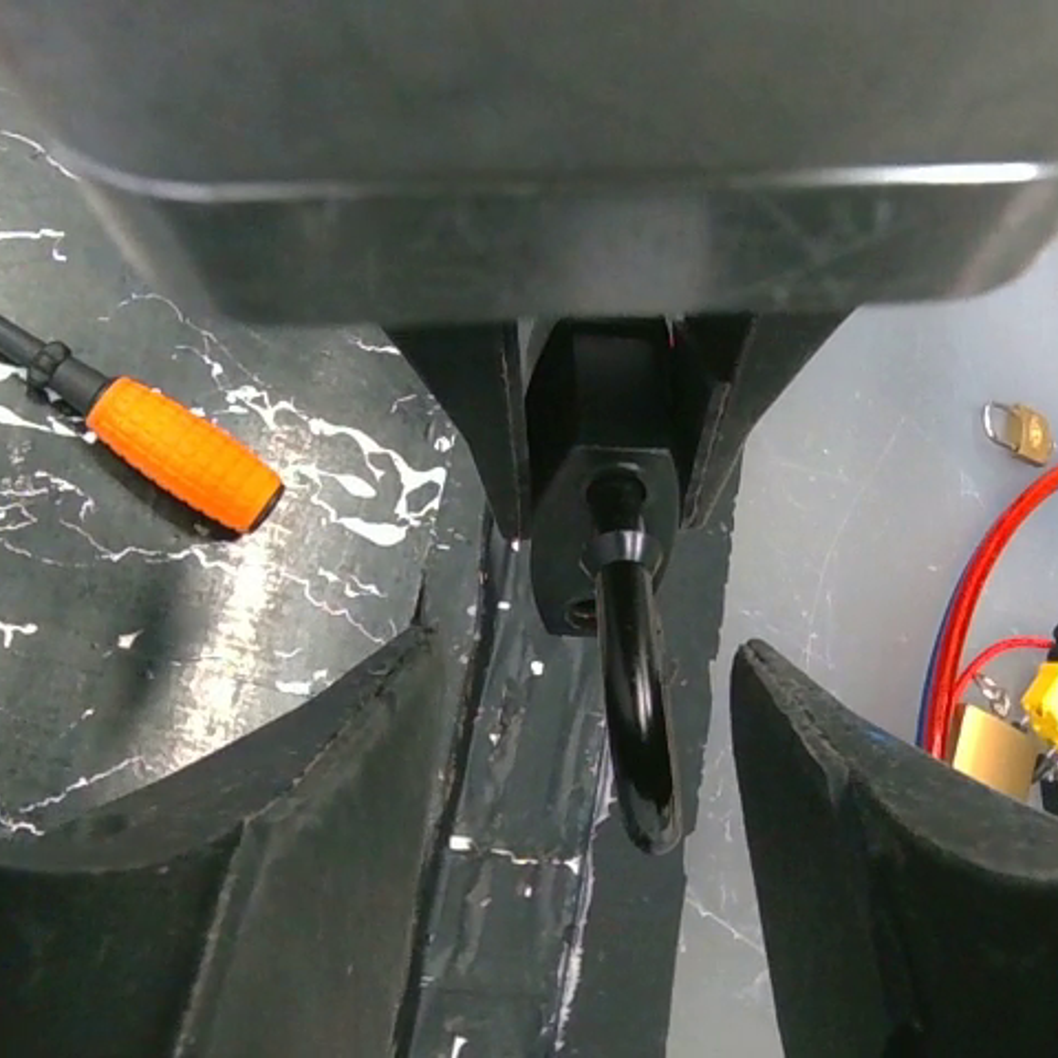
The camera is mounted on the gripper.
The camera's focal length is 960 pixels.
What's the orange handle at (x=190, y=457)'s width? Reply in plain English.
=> The width of the orange handle at (x=190, y=457) is 26 mm.
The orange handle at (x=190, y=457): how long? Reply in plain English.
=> The length of the orange handle at (x=190, y=457) is about 64 mm.
